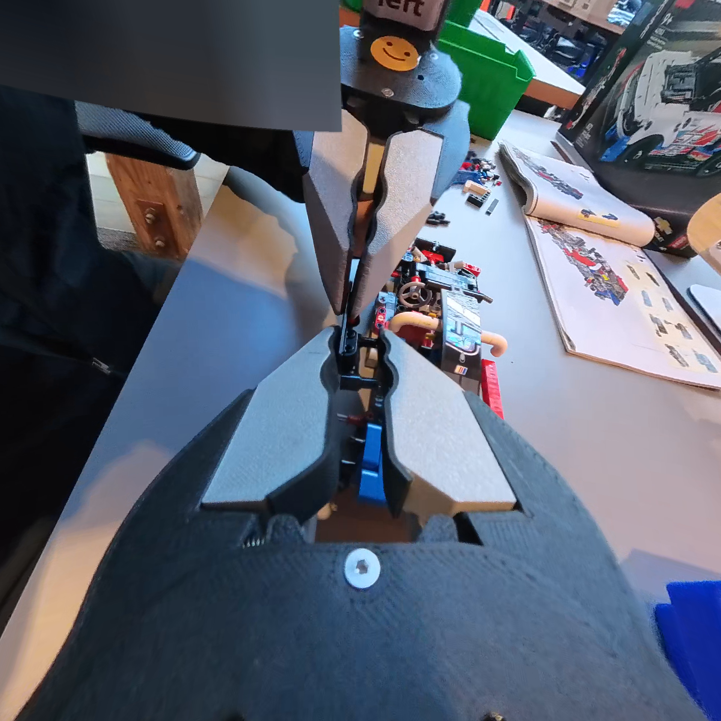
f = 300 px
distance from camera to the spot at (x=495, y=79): 50.4 cm
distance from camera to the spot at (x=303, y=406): 8.8 cm
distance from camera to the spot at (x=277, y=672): 4.0 cm
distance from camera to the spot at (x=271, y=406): 8.8 cm
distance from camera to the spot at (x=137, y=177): 92.7 cm
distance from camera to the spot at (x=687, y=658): 15.0 cm
